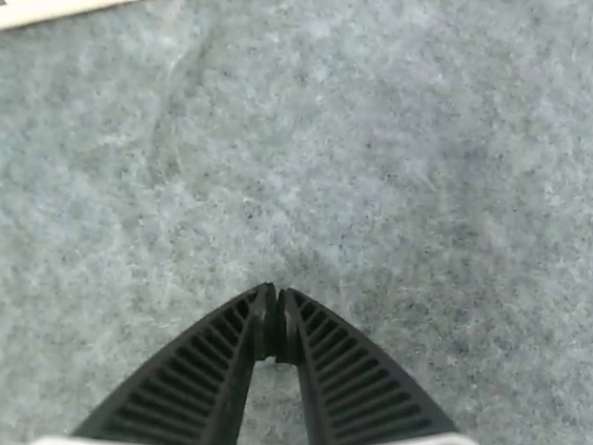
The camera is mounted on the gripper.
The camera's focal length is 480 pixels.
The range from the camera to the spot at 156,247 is 143 mm.
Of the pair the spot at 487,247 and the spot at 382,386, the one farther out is the spot at 487,247.
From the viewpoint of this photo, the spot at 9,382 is 133 mm away.
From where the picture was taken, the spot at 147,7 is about 152 mm away.
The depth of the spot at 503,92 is 172 mm.
